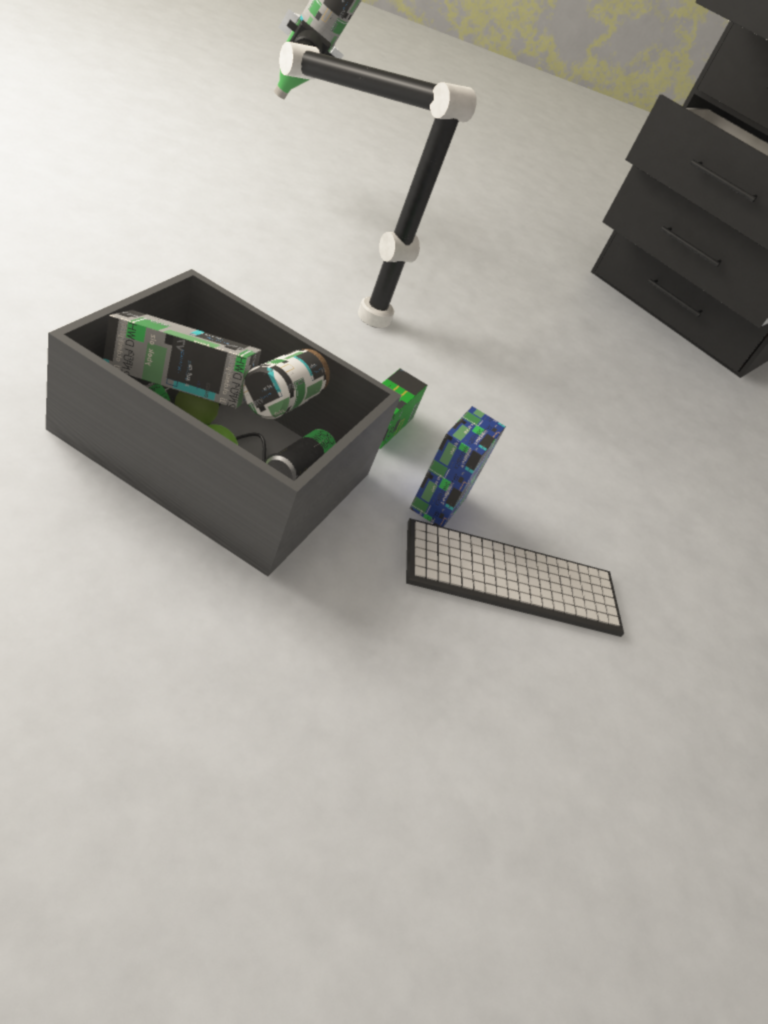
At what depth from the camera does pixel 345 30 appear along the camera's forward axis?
125.74 inches

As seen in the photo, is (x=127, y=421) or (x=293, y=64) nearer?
(x=127, y=421)

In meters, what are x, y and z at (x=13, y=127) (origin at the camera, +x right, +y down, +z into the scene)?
(-0.827, -0.859, 1.732)

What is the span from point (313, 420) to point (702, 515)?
806mm

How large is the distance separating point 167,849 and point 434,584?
0.522m

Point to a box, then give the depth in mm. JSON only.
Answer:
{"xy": [179, 357], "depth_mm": 1075}

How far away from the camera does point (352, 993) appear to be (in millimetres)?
753

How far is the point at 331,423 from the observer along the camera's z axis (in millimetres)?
1259

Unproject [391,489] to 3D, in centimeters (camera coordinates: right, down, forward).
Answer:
(1.2, -3.7, 128.9)

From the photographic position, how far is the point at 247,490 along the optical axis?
3.296 feet

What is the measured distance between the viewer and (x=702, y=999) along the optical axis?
33.85 inches

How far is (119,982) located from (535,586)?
0.765m

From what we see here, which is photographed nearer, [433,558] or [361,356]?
[433,558]

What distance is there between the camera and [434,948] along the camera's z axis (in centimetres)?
80.6

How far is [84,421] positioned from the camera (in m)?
1.084

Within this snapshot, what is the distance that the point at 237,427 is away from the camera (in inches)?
49.95

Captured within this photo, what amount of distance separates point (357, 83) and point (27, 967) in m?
1.422

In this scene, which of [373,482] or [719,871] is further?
[373,482]

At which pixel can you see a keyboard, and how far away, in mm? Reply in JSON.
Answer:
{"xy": [511, 577], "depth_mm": 1209}
